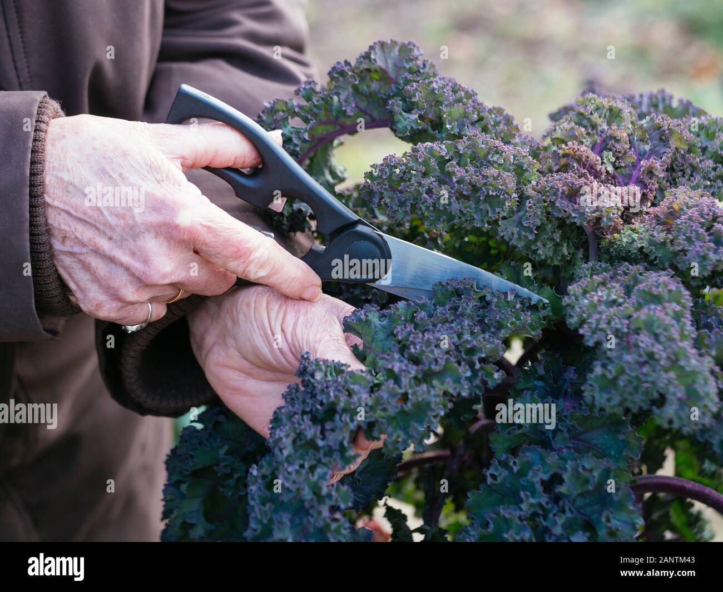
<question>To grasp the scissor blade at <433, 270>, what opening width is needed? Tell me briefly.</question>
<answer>The scissor blade at <433, 270>: about 0.8 inches.</answer>
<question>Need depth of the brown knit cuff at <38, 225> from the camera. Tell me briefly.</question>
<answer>18.3 inches.</answer>
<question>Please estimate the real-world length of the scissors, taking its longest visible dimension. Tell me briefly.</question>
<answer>It measures roughly 8.1 inches.</answer>
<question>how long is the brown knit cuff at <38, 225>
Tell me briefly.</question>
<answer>My estimate is 3.9 inches.</answer>
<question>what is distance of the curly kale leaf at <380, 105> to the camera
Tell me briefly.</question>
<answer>About 21.4 inches from the camera.</answer>
